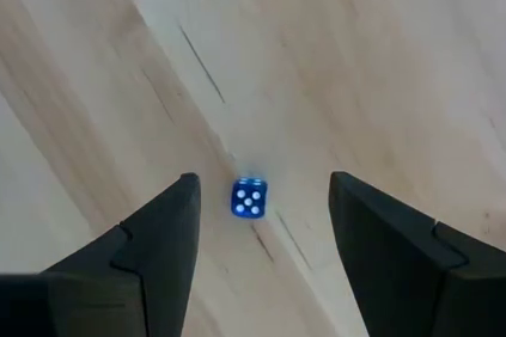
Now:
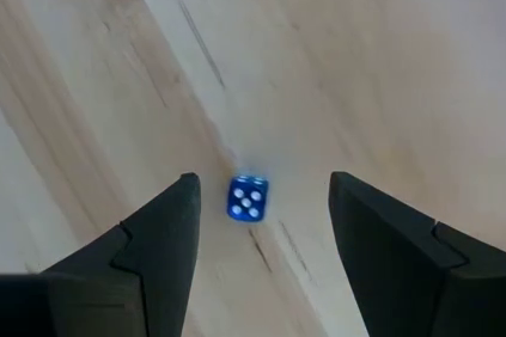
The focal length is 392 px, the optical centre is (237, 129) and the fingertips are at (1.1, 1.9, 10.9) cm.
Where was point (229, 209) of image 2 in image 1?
[233, 208]
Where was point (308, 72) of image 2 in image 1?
[297, 84]
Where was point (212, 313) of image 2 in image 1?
[222, 301]
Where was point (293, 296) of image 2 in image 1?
[295, 283]
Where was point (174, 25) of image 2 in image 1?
[175, 47]
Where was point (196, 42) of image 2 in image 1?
[197, 61]
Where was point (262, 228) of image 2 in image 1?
[263, 224]
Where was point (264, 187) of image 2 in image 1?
[263, 187]
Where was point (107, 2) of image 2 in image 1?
[115, 31]
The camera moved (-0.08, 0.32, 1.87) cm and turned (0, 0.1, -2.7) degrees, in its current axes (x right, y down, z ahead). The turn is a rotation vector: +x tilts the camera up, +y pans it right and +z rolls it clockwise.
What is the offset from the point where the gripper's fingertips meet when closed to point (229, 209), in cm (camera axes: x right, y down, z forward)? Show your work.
In image 1: (233, 208)
Lens distortion: small
With the camera's turn undone = (233, 208) rotated by (0, -0.1, 2.7) degrees = (229, 208)
Disparity in y = 208 - 209 = -1 px, too small to triangulate
Estimated depth ~ 13.8 cm
Right of the camera = (x - centre x) * depth / focal length = (229 - 237) * 13.8 / 392 = -0.3 cm
Down from the camera = (y - centre y) * depth / focal length = (209 - 129) * 13.8 / 392 = 2.8 cm
Offset = (right, down, depth) - fingertips = (-0.3, 2.8, 13.8) - (1.1, 1.9, 10.9) = (-1.4, 0.9, 2.9) cm
Between the fingers? no
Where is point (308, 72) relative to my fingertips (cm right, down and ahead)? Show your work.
In image 1: (297, 84)
Lens distortion: small
With the camera's turn undone = (297, 84) rotated by (0, -0.1, 2.7) degrees = (298, 87)
Disparity in y = 87 - 72 = 15 px
Pixels from centre = 87 - 129 = -42 px
Depth = (focal length * move down - pixels from centre * move ahead) / disparity = (392 * 0.32 - (-42) * 1.87) / 15 = (125.44 - (-78.54)) / 15 = 203.98 / 15 = 13.6 cm
Right of the camera = (x - centre x) * depth / focal length = (308 - 237) * 13.6 / 392 = 2.5 cm
Down from the camera = (y - centre y) * depth / focal length = (72 - 129) * 13.6 / 392 = -2.0 cm
Offset = (right, down, depth) - fingertips = (2.5, -2.0, 13.6) - (1.1, 1.9, 10.9) = (1.4, -3.9, 2.7) cm
Between the fingers? no
